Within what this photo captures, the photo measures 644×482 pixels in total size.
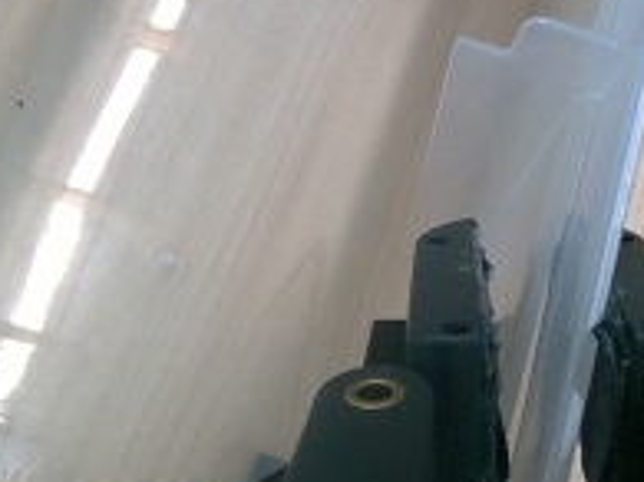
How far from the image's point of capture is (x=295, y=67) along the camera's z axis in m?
0.196

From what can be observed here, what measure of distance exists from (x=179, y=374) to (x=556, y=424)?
0.107 metres

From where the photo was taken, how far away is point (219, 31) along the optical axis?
0.199 metres

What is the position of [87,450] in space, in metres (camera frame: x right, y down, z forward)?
(-0.050, 0.046, 0.167)

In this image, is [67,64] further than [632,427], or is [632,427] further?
[67,64]

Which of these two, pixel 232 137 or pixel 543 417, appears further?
pixel 232 137

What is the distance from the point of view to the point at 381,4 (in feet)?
0.661

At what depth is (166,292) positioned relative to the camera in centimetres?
17.8

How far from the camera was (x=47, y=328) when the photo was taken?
176 millimetres

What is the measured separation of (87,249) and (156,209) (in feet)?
0.059

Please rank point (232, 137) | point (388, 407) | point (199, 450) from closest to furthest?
point (388, 407) → point (199, 450) → point (232, 137)

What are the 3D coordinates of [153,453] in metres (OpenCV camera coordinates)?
(-0.036, 0.048, 0.166)

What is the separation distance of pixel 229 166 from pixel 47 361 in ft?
0.200

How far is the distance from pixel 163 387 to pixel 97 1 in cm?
10.2

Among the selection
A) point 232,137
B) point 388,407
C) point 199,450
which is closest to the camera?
point 388,407

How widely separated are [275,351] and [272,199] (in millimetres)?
38

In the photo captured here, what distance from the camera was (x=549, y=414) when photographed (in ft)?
0.279

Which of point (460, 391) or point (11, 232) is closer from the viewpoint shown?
point (460, 391)

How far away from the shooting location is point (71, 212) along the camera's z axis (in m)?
0.184

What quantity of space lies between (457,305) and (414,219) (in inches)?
3.71

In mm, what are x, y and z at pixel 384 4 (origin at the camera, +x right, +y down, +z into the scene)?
(18, -65, 201)

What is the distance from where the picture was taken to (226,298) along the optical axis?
177mm

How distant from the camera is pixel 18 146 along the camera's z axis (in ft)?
0.623
